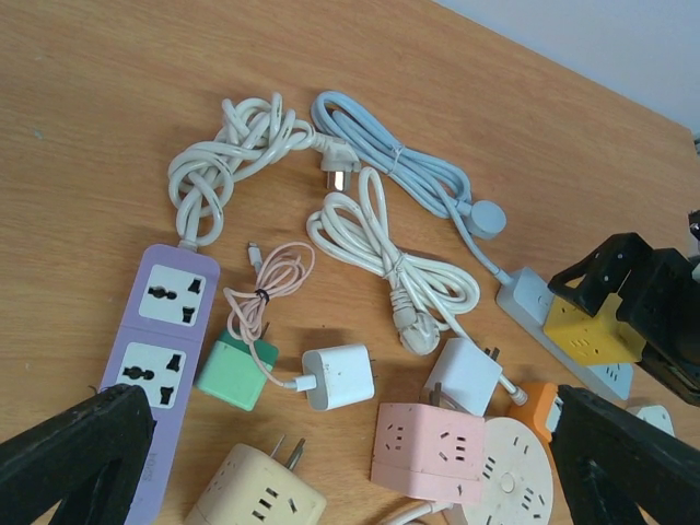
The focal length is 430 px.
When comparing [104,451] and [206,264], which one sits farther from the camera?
[206,264]

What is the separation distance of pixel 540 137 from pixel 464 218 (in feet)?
0.711

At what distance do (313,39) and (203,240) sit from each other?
243mm

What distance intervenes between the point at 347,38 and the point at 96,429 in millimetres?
451

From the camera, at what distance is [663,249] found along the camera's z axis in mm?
304

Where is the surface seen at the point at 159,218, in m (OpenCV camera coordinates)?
(-0.135, -0.030, 0.307)

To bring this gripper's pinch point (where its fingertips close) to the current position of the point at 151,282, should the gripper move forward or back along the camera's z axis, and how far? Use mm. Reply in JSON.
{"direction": "forward", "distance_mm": 169}

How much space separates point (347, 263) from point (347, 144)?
0.327 ft

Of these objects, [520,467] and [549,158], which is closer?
[520,467]

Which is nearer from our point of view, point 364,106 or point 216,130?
point 216,130

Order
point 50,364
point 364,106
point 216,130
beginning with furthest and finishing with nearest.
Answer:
point 364,106 → point 216,130 → point 50,364

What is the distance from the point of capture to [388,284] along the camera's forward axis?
0.376 meters

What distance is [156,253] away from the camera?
27.0 cm

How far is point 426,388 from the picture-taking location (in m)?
0.351

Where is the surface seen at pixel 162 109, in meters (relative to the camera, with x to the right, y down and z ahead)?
(-0.143, -0.116, 0.331)

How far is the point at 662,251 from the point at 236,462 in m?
0.318

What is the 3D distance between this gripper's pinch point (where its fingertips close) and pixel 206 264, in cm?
21.1

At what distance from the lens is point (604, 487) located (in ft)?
0.260

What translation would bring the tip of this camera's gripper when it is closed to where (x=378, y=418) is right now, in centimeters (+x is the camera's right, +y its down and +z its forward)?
(2.5, 9.0, 23.6)

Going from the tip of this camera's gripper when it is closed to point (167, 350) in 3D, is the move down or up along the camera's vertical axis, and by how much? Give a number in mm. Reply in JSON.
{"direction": "down", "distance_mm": 21}

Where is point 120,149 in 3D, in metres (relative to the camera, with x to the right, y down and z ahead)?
(-0.164, -0.080, 0.309)

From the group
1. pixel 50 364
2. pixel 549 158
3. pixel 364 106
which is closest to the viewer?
pixel 50 364

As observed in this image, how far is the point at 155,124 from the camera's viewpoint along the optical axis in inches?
12.82

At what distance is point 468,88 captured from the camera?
1.661 ft

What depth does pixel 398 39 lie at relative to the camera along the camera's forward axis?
0.476m

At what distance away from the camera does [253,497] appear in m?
0.231

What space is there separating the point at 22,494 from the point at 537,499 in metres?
0.386
